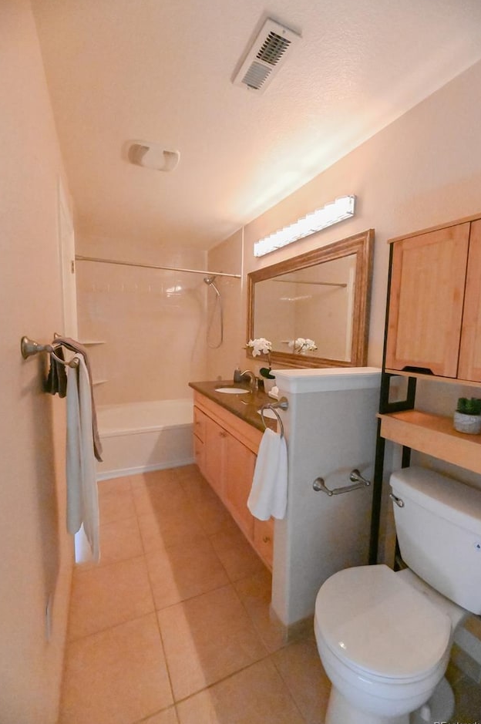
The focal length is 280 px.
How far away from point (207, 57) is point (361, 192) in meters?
0.92

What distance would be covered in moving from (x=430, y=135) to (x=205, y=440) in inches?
90.7

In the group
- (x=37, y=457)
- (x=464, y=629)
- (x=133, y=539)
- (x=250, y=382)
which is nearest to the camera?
(x=37, y=457)

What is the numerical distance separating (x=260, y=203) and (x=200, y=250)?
4.91 feet

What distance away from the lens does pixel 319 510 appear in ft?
4.09

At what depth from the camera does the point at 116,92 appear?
3.94 ft

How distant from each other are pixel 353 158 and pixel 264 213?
3.02 feet

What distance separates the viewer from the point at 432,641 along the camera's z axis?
83 centimetres

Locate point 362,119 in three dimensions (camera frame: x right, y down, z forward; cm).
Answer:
(59, -118, 135)

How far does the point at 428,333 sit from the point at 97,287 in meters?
3.24

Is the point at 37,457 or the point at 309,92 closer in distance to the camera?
the point at 37,457

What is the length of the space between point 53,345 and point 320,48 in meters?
1.44

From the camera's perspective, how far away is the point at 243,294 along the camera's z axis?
2.73 m

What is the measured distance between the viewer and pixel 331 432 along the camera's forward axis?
1.22m

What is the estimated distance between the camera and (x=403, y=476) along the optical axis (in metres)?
1.15

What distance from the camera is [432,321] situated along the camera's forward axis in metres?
0.98

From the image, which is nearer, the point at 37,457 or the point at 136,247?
the point at 37,457

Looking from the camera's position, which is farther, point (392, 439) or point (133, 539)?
point (133, 539)

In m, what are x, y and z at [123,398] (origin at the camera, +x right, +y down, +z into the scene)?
(-1.43, 0.44, 3.37)

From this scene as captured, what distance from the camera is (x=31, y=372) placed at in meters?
0.82

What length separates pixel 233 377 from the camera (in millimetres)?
2726

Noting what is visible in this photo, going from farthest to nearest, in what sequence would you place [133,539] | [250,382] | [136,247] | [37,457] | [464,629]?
[136,247]
[250,382]
[133,539]
[464,629]
[37,457]

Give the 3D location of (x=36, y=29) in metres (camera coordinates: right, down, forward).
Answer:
(-0.69, -1.13, 0.94)
